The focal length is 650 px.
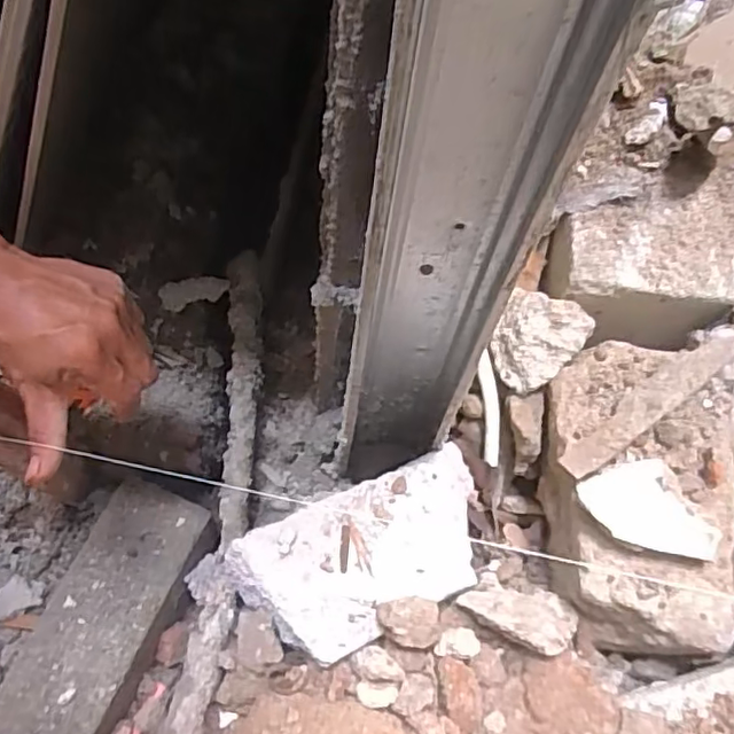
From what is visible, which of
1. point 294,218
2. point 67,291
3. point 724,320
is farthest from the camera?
point 294,218

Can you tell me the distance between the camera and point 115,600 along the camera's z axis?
1.483ft

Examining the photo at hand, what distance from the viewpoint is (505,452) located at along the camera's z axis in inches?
20.04

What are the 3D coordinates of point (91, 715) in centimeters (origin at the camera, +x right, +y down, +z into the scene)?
(-18.8, 23.7, 41.2)

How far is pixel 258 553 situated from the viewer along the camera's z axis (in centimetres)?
40.2

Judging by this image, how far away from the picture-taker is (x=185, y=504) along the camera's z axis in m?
0.50

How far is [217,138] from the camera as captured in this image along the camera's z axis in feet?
2.34

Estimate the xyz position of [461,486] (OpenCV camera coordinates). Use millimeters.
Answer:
(65, 89, 482)

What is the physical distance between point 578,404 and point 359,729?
255 millimetres

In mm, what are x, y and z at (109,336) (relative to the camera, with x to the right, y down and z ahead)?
(-148, -16, 359)

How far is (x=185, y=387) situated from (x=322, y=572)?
236 mm

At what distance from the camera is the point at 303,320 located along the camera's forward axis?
0.61 metres

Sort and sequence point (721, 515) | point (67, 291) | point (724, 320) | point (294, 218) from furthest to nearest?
point (294, 218) → point (724, 320) → point (721, 515) → point (67, 291)

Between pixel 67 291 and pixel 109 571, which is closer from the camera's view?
pixel 67 291

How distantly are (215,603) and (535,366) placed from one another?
0.28m

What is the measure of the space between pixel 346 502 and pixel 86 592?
0.680 feet

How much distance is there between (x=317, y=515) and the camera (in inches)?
16.61

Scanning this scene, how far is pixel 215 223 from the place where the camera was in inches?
25.60

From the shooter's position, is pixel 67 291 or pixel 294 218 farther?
pixel 294 218

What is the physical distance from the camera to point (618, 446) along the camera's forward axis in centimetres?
44.0

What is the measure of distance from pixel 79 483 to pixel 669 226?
1.656 ft

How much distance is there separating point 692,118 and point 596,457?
27.3 cm
